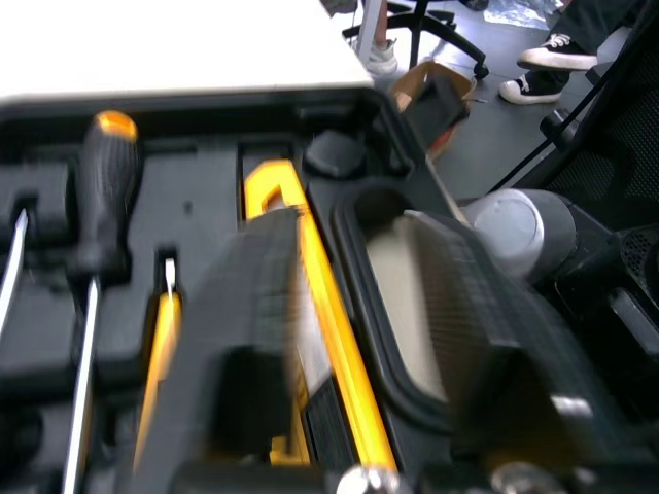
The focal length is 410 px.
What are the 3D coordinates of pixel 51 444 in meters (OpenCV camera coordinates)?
(-0.083, 0.059, 0.119)

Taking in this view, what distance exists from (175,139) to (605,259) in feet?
0.987

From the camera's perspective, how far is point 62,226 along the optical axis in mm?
152

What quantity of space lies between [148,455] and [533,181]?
62.3cm

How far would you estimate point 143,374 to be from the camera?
0.130m

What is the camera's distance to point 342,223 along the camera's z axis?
0.164 m

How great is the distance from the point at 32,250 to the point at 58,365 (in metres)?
0.053

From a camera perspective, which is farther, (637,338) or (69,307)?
(637,338)

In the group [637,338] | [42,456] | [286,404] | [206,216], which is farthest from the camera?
[637,338]

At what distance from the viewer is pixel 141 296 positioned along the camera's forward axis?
13.9 centimetres

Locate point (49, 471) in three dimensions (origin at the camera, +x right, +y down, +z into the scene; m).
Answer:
(-0.080, 0.065, 0.115)

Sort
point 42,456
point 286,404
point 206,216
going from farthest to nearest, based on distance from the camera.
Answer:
point 206,216 → point 42,456 → point 286,404

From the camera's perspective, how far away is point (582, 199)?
0.519 m

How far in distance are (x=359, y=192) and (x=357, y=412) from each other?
0.091m

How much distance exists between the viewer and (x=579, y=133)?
1.655 feet

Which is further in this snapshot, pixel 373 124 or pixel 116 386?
pixel 373 124

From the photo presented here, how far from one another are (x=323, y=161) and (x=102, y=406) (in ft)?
0.441

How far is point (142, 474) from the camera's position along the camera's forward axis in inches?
1.88

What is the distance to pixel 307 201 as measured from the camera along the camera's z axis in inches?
7.10

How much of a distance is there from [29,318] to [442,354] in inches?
5.21

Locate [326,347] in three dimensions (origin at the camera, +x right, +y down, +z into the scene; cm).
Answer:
(-0.1, 3.4, 13.7)

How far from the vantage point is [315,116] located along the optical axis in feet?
0.692

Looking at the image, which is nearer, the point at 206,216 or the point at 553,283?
the point at 206,216
